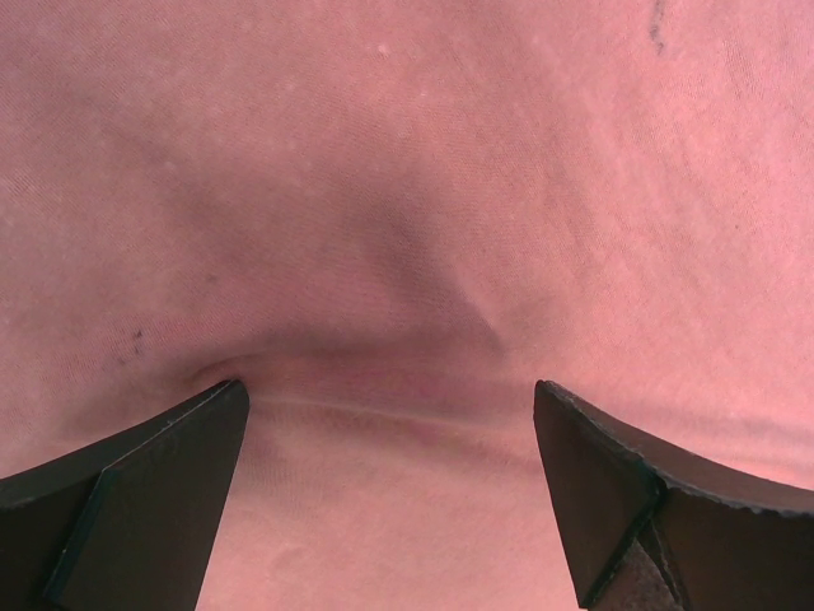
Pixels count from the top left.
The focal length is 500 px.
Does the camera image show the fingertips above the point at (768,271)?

No.

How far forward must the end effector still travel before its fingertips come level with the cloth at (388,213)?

That'd be 3.5 centimetres.

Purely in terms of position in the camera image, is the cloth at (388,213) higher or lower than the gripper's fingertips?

The cloth at (388,213) is higher in the camera image.

